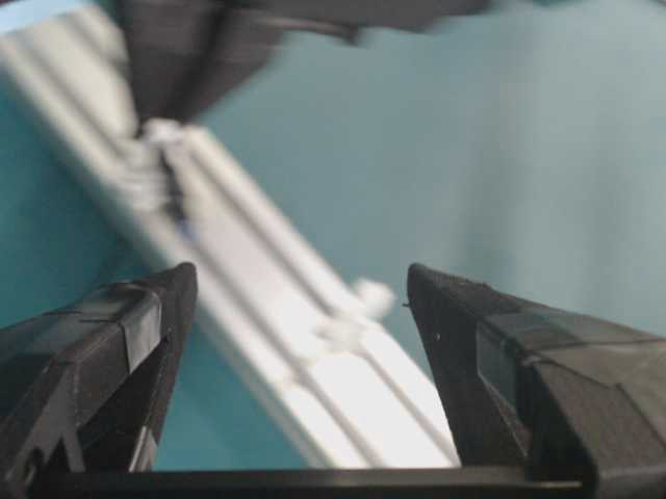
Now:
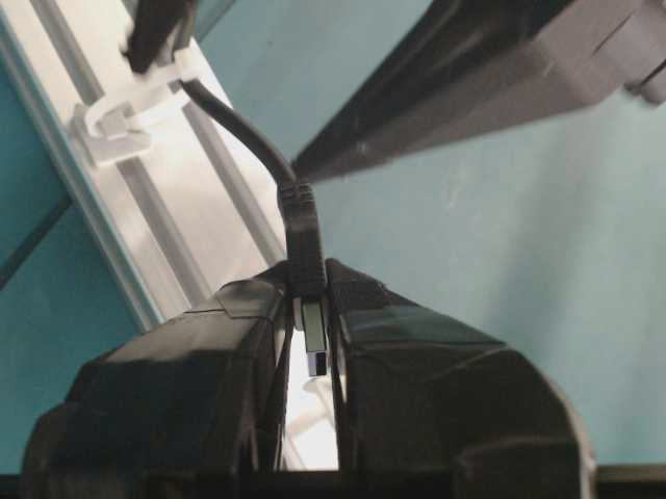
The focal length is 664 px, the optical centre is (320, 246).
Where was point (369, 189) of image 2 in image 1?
[363, 209]
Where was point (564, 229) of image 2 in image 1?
[526, 217]
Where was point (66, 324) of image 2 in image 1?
hidden
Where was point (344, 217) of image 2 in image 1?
[347, 232]
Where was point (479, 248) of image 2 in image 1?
[457, 240]
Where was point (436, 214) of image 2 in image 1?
[418, 220]
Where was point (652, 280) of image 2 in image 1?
[610, 245]
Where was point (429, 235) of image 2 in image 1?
[415, 236]
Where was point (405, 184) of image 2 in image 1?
[391, 202]
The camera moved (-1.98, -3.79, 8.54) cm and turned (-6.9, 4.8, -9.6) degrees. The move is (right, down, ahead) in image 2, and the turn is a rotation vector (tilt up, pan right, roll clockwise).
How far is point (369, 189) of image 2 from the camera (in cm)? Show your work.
Same point in image 1: (363, 209)
Lens distortion: small
Without the rotation = (363, 209) rotated by (6.9, -4.8, 9.6) degrees = (320, 132)
Disparity in y = 132 − 189 = -57 px
Pixels from centre = 132 − 246 = -114 px
Depth = (focal length × move down − pixels from centre × move ahead) ÷ disparity = (664 × (-3.79) − (-114) × 8.54) ÷ (-57) = (-2516.56 − (-973.56)) ÷ (-57) = -1543 ÷ (-57) = 27.1 cm
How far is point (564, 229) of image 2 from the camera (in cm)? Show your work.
Same point in image 1: (526, 217)
Lens distortion: small
Without the rotation = (526, 217) rotated by (6.9, -4.8, 9.6) degrees = (477, 168)
Disparity in x = 477 − 564 = -87 px
Pixels from centre = 477 − 320 = 157 px
Depth = (focal length × move right − pixels from centre × move ahead) ÷ disparity = (664 × (-1.98) − 157 × 8.54) ÷ (-87) = (-1314.72 − 1340.78) ÷ (-87) = -2655.5 ÷ (-87) = 30.5 cm
